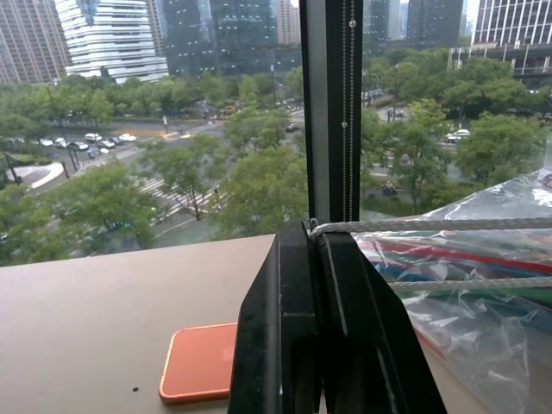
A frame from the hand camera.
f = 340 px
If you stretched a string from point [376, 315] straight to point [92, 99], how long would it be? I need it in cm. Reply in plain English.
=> That's roughly 108 centimeters.
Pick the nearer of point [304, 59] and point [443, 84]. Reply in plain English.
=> Point [304, 59] is nearer.
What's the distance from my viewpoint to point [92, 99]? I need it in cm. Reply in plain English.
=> Estimated at 95 centimeters.
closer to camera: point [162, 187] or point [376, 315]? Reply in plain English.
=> I'd say point [376, 315].
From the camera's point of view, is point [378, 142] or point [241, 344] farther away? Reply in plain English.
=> Point [378, 142] is further.
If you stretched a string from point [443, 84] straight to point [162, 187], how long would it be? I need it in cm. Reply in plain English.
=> 94 centimeters
